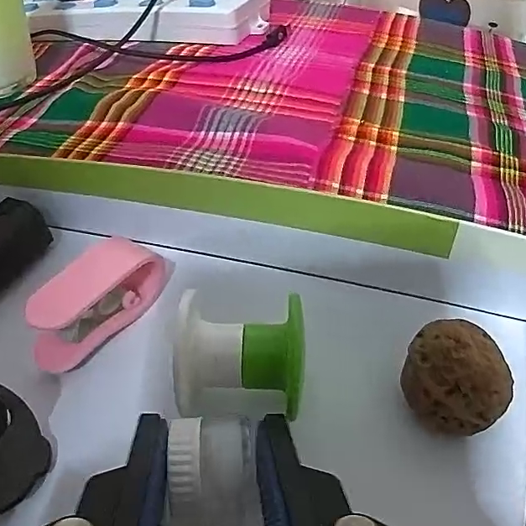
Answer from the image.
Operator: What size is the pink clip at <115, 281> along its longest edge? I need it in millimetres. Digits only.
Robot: 47
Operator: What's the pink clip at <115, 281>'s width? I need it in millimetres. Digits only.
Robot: 25
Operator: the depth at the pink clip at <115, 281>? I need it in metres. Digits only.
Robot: 0.149
